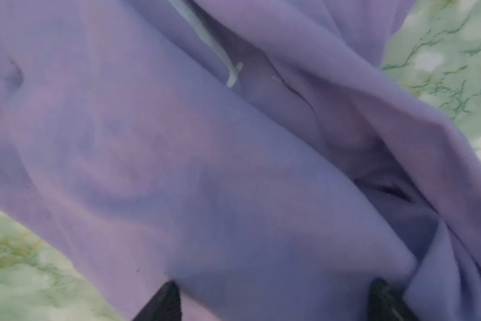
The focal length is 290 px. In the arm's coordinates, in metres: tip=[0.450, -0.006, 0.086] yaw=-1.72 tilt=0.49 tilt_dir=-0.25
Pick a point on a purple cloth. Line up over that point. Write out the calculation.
Purple cloth: at (137, 39)
Going straight down, the gripper lands at: (269, 295)
Error right in the image ≈ -0.043 m
Error up in the image ≈ 0.079 m
Image right, in the arm's axes = (cos(yaw), sin(yaw)) = (cos(-1.72), sin(-1.72)) = (-0.149, -0.989)
Image up, in the arm's axes = (-sin(yaw), cos(yaw)) = (0.989, -0.149)
Move = error right × image right + error up × image up = -0.043 × (-0.149, -0.989) + 0.079 × (0.989, -0.149) = (0.085, 0.031) m
New position = tip + move = (0.450, -0.006) + (0.085, 0.031) = (0.535, 0.025) m
Distance to move = √(0.085² + 0.031²) = 0.090 m
Lined up already (within 0.02 m)? 0.090 ≥ 0.02, so no
